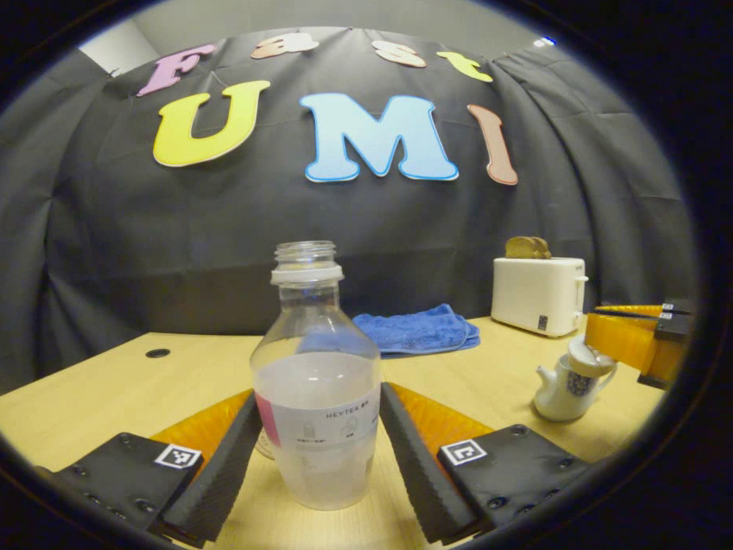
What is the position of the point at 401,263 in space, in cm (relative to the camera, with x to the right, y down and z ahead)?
(8.1, -2.9, 58.2)

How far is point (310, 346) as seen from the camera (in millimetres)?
104

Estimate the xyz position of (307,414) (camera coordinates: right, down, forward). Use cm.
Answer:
(-2.2, 6.8, 9.1)

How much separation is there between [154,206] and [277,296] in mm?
426

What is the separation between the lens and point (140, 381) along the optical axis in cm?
25.9

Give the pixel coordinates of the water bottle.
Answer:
(318, 385)

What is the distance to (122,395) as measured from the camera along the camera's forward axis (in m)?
0.200

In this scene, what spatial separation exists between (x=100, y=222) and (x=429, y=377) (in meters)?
0.918

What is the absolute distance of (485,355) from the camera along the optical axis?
1.327ft

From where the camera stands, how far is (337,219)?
0.545 meters

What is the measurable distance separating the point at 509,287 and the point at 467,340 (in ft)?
0.652

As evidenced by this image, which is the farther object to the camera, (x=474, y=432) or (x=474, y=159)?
(x=474, y=159)

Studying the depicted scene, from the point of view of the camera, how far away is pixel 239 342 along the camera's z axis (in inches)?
19.71

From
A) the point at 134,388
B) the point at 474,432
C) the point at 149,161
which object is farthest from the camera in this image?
the point at 149,161

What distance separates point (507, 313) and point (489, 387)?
1.050ft

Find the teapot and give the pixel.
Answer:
(566, 383)

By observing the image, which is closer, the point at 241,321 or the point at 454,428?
the point at 454,428

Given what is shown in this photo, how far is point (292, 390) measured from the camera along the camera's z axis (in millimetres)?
94

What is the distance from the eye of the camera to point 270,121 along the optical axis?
0.499 meters
